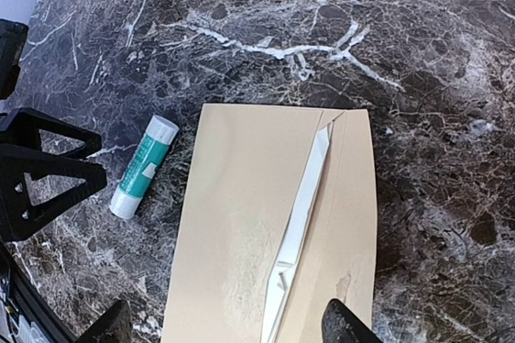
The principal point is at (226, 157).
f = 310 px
Q1. Give me the position of the letter, taking the gripper's closed fingertip point as the reference, in centimeters along the camera axes (x right, y up, z forward).
A1. (4.5, 2.0, 8.6)

Q2. Starting at the gripper's fingertips, how far do you go along each camera axis (x right, y up, z forward) to get to the tan envelope? Answer in centimeters as x, y, z.
A2. (1.1, -0.2, 10.6)

